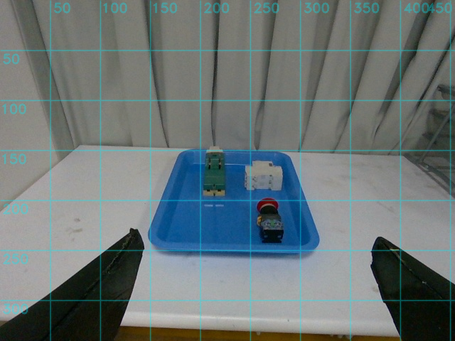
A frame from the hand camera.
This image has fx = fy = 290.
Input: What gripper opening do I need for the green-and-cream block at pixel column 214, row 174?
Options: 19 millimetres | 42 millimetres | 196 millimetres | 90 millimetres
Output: 42 millimetres
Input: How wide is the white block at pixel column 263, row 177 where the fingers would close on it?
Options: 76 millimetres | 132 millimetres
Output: 76 millimetres
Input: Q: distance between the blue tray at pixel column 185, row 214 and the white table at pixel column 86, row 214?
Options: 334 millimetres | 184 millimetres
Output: 184 millimetres
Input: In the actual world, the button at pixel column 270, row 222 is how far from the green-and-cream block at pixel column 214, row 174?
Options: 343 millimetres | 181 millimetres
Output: 181 millimetres
